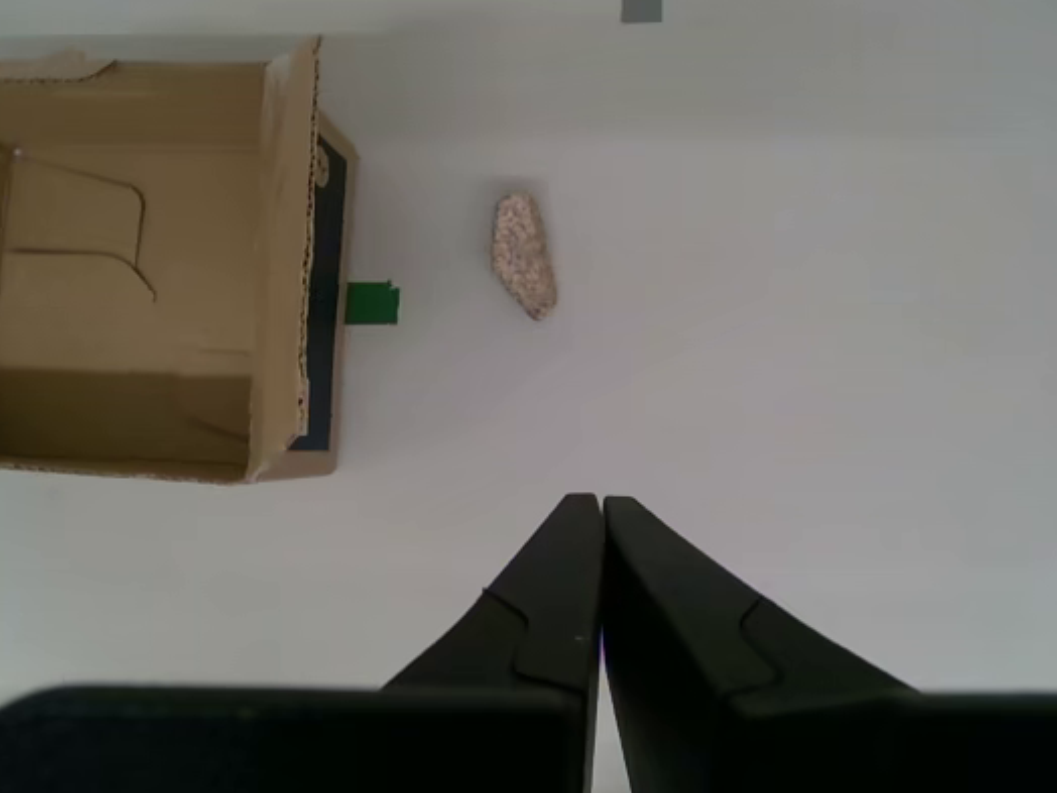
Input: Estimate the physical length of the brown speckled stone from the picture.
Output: 2.6 inches.
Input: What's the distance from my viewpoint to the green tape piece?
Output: 17.9 inches.
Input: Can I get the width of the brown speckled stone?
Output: 1.2 inches.
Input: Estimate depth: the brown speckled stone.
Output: 16.6 inches.
